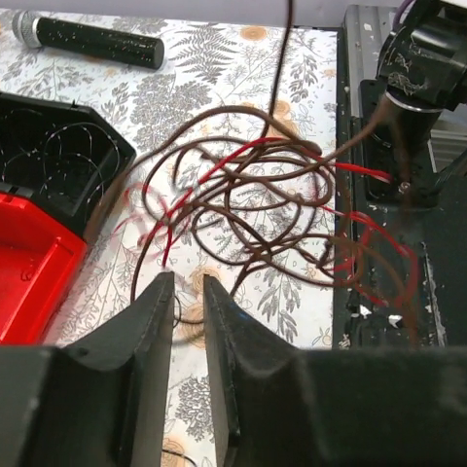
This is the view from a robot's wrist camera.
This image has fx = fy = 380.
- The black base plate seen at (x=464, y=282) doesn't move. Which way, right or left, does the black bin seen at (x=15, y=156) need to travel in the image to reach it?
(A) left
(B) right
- B
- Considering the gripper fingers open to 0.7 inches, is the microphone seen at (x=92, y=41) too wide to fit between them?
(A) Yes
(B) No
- A
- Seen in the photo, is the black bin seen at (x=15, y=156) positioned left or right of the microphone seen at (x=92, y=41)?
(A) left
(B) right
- A
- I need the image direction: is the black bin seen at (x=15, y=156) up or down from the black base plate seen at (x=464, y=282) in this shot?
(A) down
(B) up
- B
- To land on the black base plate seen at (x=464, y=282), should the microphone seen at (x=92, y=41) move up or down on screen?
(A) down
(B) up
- A
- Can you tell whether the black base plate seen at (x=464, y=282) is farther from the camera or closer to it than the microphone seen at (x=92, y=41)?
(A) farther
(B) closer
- B
